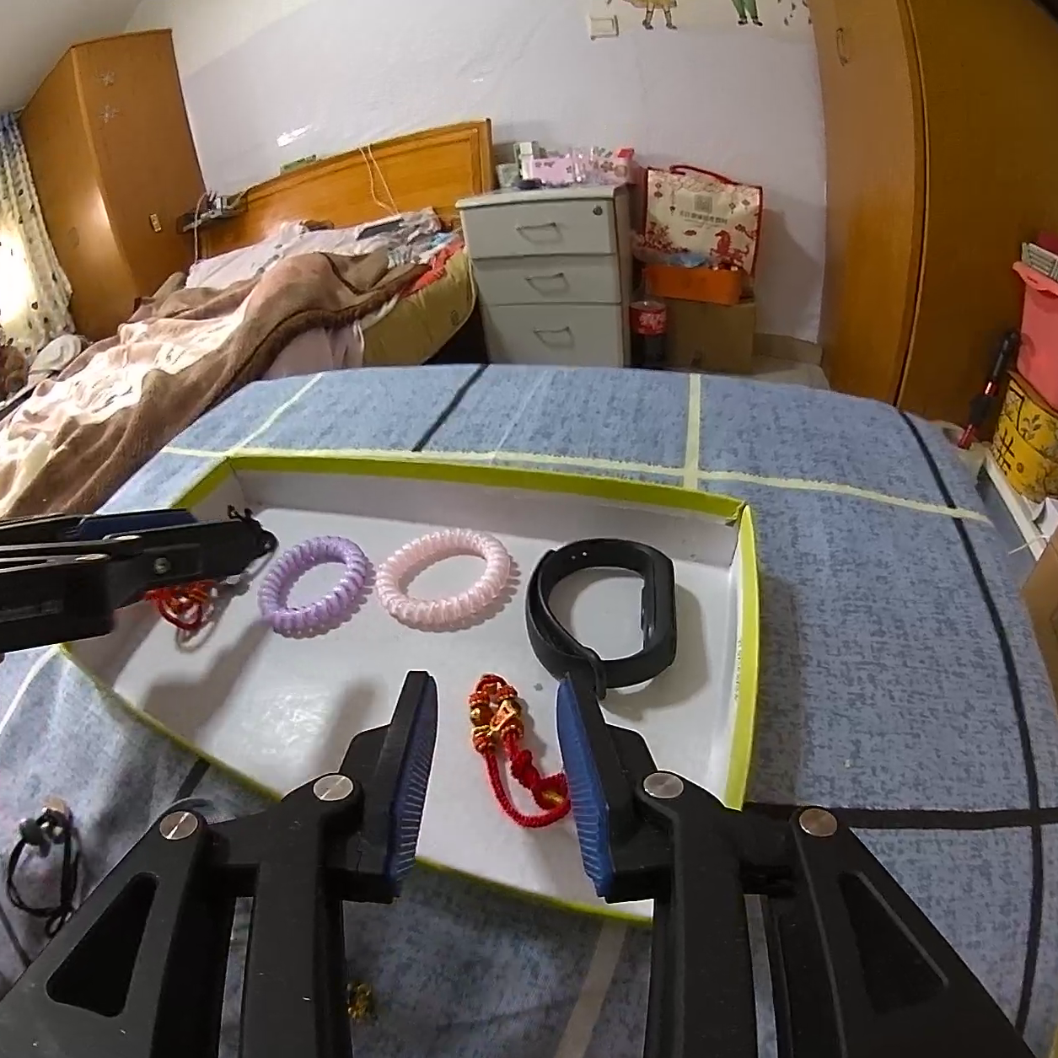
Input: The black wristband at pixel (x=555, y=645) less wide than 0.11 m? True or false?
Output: true
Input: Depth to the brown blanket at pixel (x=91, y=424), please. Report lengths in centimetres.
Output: 64.9 cm
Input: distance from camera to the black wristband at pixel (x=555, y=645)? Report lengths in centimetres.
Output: 16.7 cm
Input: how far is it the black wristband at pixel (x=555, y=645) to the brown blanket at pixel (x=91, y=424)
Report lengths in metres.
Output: 0.876 m
